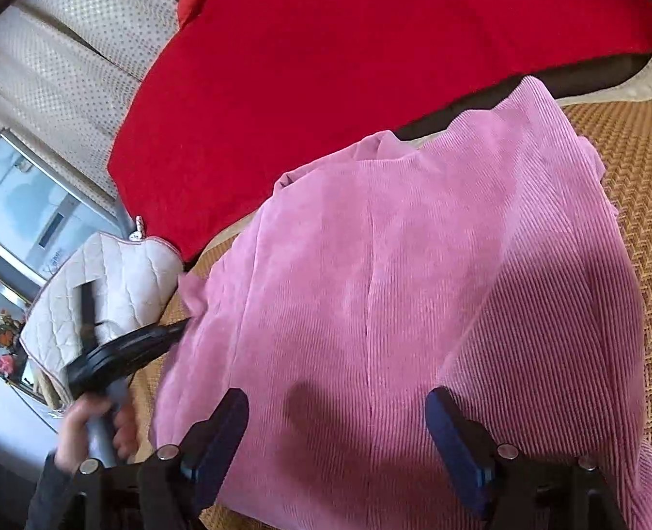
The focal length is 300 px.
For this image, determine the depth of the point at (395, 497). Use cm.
9 cm

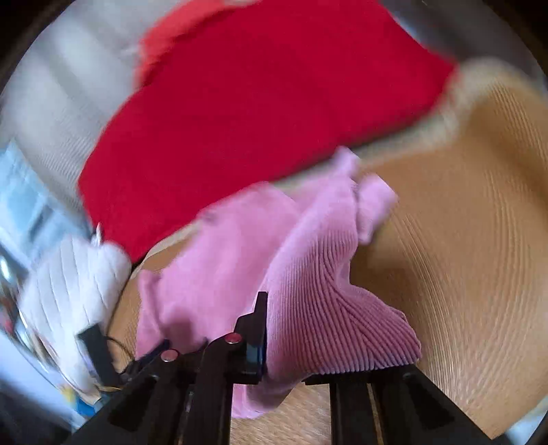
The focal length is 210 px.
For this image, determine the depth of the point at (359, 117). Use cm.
31 cm

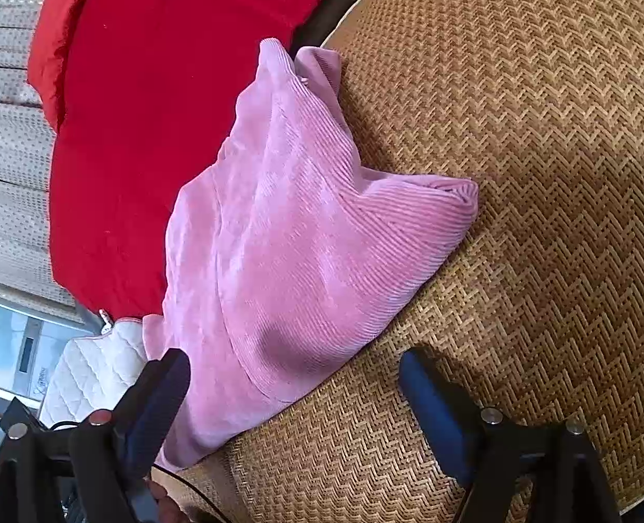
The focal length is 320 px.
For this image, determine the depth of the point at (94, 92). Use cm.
45 cm

